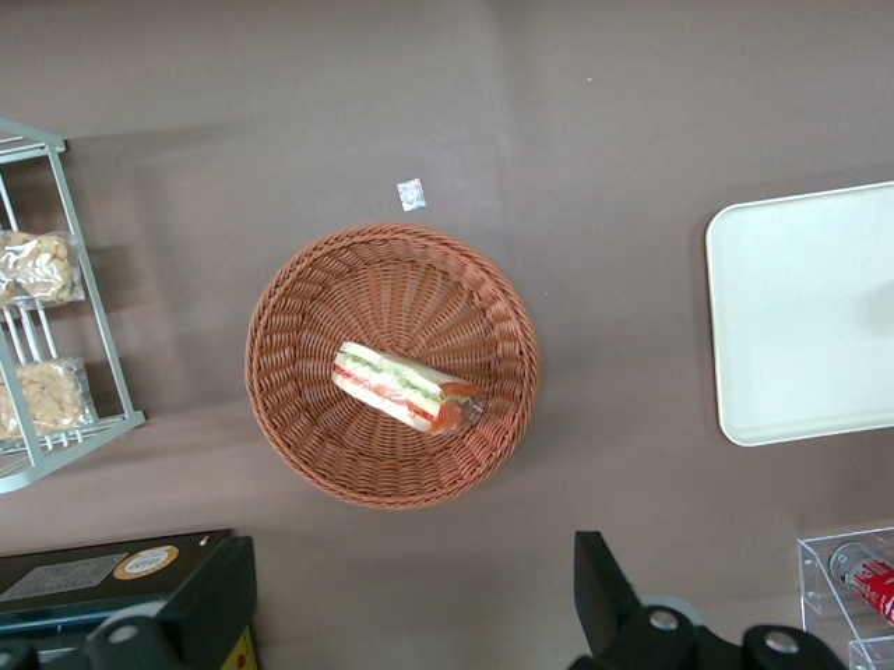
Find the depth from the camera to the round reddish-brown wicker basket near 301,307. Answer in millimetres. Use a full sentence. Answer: The z-distance from the camera to the round reddish-brown wicker basket near 301,307 is 569 mm.
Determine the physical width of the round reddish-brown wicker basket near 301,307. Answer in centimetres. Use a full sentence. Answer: In reality, the round reddish-brown wicker basket near 301,307 is 29.4 cm wide.
